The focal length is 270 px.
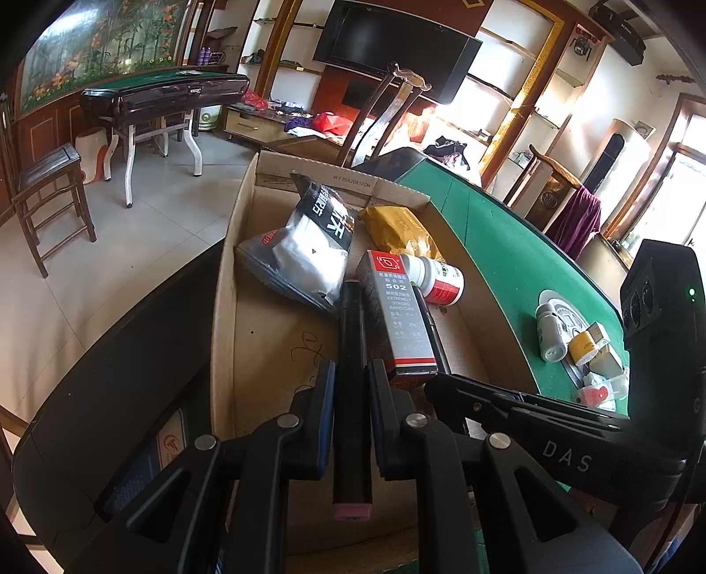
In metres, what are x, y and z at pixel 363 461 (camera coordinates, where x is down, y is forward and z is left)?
(0.058, 0.084, -0.004)

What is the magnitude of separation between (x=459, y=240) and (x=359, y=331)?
0.17m

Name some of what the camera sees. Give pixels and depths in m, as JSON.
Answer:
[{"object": "pink end cap", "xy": [353, 511], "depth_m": 0.069}, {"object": "cardboard box", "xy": [224, 282], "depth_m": 0.127}]

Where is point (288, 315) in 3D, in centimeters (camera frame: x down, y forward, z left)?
(1.1, 16.4, 3.9)

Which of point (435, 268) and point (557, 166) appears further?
point (557, 166)

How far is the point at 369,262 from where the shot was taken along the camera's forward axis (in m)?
0.18

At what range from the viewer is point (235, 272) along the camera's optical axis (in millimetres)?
159

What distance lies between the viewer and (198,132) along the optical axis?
2017 mm

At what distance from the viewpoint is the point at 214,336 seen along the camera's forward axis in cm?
10.2

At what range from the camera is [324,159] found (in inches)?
41.36

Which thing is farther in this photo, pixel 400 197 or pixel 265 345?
pixel 400 197

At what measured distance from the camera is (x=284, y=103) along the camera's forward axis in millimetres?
2003

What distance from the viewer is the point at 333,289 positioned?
166 millimetres

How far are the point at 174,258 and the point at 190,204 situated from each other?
472mm

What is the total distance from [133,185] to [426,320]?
2.03 metres

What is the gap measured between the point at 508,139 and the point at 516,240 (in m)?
1.78

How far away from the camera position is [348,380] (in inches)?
4.57

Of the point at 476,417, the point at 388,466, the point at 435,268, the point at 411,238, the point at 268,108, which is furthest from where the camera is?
the point at 268,108
